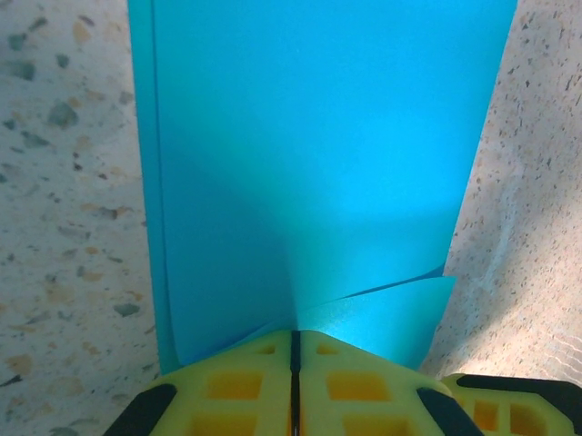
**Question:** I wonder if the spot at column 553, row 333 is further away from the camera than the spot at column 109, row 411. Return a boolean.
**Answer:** true

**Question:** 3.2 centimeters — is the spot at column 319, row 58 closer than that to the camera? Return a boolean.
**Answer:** false

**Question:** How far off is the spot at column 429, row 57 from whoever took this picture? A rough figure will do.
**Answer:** Roughly 9 centimeters from the viewpoint.

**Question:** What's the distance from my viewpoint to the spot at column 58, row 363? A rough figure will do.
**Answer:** Estimated at 6 centimeters.

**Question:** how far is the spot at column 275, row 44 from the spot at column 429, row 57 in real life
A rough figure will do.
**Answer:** Close to 5 centimeters.

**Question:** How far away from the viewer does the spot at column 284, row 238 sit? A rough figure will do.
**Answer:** 8 centimeters or so.

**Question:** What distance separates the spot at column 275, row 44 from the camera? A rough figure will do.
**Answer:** About 7 centimeters.

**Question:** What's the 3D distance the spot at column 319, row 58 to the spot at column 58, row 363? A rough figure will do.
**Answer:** My estimate is 8 centimeters.

